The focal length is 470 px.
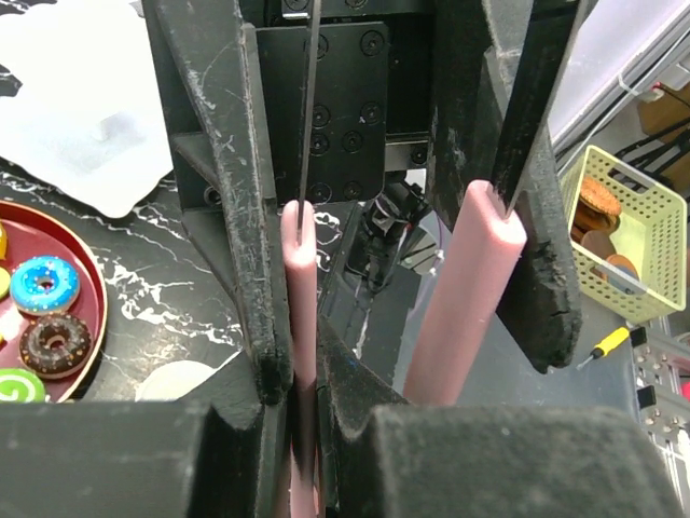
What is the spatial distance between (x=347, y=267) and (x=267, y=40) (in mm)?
558

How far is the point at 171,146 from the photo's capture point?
4.78 inches

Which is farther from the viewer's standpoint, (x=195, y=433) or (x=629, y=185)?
(x=629, y=185)

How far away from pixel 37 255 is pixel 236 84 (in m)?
0.557

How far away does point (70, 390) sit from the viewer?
0.435 meters

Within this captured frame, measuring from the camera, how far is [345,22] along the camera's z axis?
0.121m

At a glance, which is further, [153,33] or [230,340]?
[230,340]

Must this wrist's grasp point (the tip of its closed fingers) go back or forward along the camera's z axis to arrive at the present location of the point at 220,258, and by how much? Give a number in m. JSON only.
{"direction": "back", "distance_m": 0.035}

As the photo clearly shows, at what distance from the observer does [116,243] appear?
0.568 meters

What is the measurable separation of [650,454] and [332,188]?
0.116m

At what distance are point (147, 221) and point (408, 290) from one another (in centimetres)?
37.7

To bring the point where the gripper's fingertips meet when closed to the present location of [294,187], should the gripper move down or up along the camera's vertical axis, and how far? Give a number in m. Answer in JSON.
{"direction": "up", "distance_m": 0.040}

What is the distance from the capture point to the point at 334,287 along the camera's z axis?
647mm

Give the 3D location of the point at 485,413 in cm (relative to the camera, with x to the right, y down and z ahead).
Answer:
(1.0, 1.1, 3.4)

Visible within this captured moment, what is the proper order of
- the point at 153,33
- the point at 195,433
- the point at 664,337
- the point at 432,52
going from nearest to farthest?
the point at 195,433 < the point at 153,33 < the point at 432,52 < the point at 664,337

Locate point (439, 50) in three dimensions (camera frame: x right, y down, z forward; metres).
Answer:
(0.024, -0.053, 0.121)

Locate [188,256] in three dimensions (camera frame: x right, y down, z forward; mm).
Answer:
(-205, -3, 595)

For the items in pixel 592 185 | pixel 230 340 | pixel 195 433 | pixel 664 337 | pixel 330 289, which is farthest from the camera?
pixel 592 185

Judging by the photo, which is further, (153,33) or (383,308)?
(383,308)

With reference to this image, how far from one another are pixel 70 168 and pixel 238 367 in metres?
0.621

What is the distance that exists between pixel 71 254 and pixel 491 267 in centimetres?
57.4

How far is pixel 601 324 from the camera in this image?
78.7cm

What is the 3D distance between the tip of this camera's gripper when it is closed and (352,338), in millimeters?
474

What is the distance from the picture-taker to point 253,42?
0.296 feet

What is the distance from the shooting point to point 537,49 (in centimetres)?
6.9

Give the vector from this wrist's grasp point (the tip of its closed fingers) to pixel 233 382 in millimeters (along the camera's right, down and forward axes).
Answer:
(-7, 4, -63)

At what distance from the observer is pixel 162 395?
42.3 centimetres
